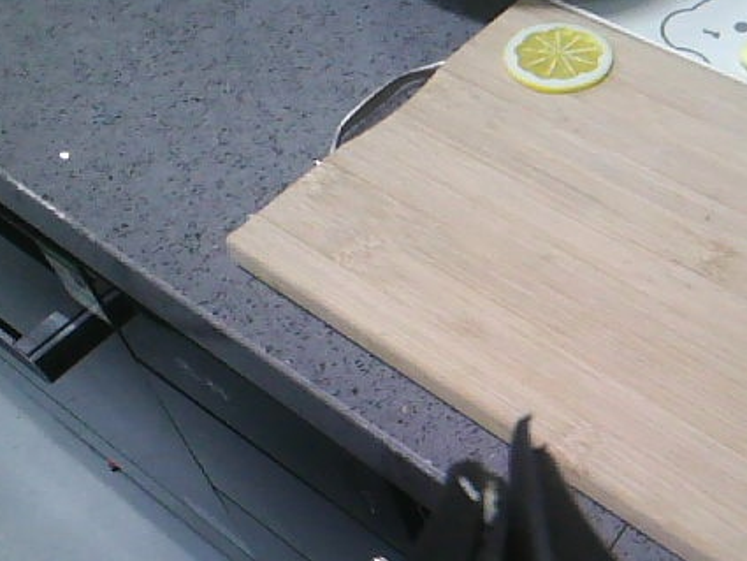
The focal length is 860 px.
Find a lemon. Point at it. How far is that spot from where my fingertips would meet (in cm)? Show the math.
Where the fingertips would meet: at (510, 525), depth ≈ 11.7 cm
Lemon: at (551, 57), depth ≈ 46.2 cm
Ahead = object depth - fingertip depth = 46.2 - 11.7 = 34.5 cm
Right of the fingertips ≈ 3.0 cm
Down from the fingertips ≈ -15.5 cm
Total distance = √(ahead² + right² + down²) = √(34.5² + 3.0² + (-15.5)²) = 37.9 cm
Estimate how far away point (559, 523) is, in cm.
9.3
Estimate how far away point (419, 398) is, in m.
0.357
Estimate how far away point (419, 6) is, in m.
0.525
